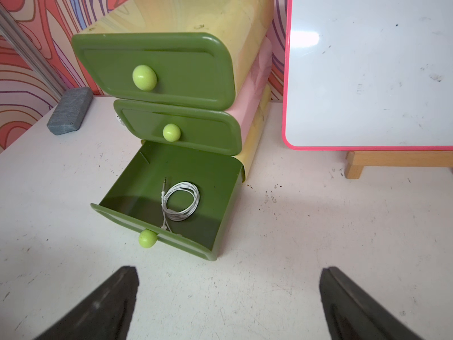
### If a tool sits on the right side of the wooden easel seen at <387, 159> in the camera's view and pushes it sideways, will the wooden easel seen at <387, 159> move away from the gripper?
No.

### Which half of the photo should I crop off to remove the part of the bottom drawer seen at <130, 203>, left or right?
Left.

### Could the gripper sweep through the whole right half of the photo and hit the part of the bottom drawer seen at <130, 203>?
No.

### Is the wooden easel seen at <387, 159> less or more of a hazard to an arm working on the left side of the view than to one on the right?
Less.

